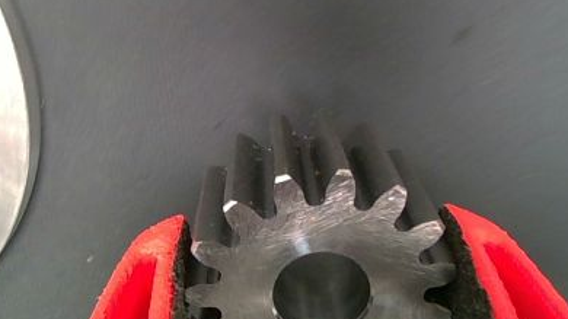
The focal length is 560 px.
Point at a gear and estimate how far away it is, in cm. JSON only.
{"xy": [315, 238], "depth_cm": 8.2}
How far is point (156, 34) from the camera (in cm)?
12.3
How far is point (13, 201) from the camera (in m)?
0.128
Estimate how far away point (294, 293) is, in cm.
9.1
